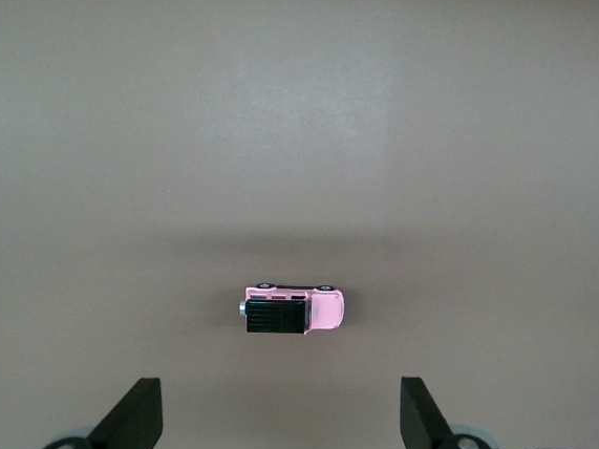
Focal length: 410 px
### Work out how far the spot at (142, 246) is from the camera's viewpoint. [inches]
About 20.8in.

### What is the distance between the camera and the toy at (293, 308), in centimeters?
Its depth is about 48.4cm.

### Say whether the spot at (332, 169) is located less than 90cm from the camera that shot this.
yes

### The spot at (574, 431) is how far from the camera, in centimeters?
Close to 55.7cm.

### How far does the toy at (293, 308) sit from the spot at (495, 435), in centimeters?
It's about 35.6cm.

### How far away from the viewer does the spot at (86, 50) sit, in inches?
That's 19.4in.

